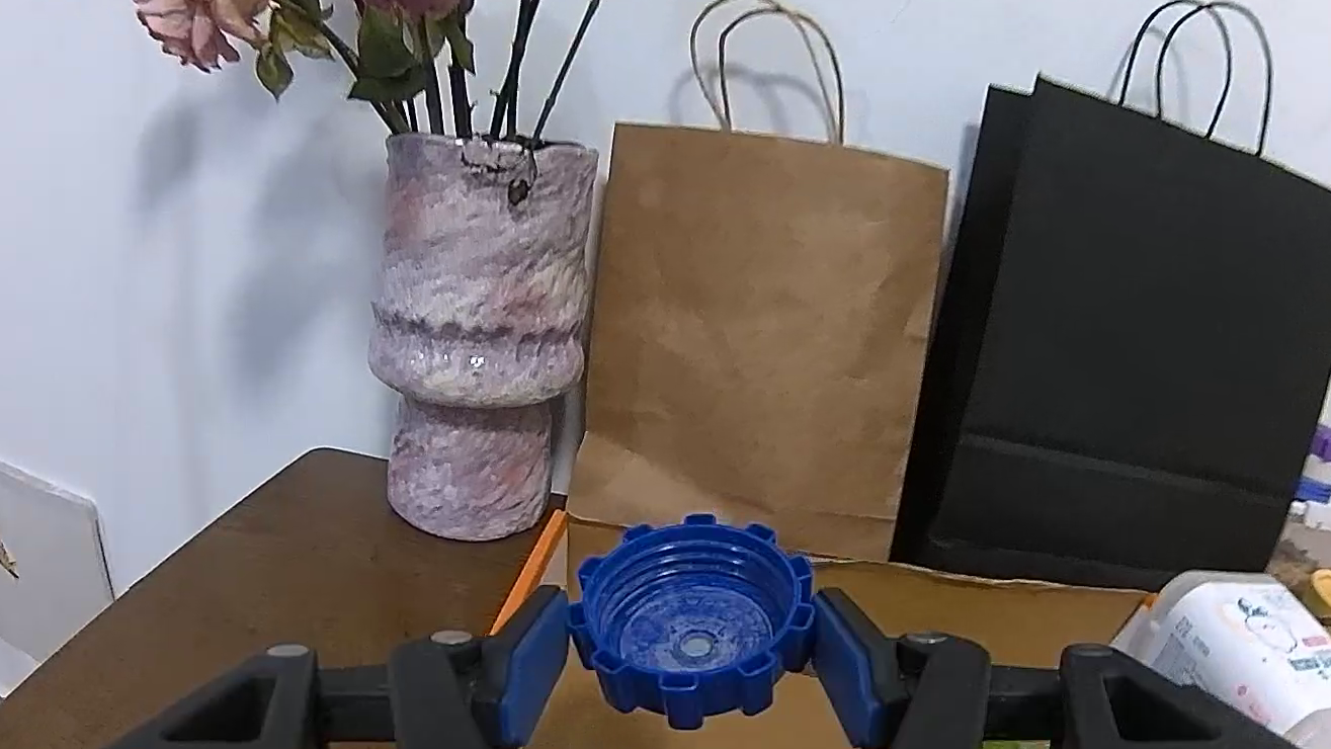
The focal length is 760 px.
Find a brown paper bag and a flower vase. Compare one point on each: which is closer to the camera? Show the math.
Brown paper bag: pixel (766, 274), depth ≈ 43.0 cm
Flower vase: pixel (480, 307), depth ≈ 38.6 cm
Depths: 38.6 < 43.0
Answer: flower vase
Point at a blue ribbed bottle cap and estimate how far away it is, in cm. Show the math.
Location: (687, 621)
Edge pixels: (580, 601), (809, 641)
Apparent size = √((809 - 580)² + (641 - 601)²) = 232 px
True size ≈ 4.6 cm
Depth = focal length · true size / apparent size = 760 · 4.6 / 232 = 15.1 cm
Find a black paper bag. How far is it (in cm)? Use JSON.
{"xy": [1132, 352], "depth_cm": 37.0}
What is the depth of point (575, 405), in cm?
50.9
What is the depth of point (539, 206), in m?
0.386
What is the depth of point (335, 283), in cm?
52.4
